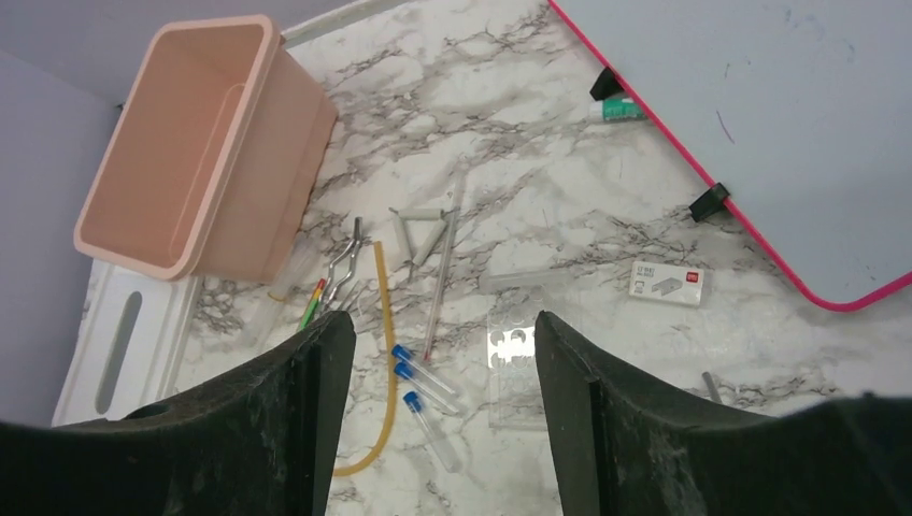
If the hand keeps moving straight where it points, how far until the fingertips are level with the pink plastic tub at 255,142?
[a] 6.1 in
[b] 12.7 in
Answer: [b] 12.7 in
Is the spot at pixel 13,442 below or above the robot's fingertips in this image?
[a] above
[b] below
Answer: [b] below
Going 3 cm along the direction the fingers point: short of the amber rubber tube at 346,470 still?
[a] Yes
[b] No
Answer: [a] Yes
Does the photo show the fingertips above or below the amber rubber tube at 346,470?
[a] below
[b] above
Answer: [b] above
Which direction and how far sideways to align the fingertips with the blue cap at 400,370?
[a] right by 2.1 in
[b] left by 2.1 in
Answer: [b] left by 2.1 in
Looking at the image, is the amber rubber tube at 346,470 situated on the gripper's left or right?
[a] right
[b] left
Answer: [b] left
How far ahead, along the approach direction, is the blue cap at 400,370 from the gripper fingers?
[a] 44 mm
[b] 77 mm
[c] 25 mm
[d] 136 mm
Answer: [d] 136 mm
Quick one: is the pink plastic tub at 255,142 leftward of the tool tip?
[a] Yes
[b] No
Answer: [a] Yes
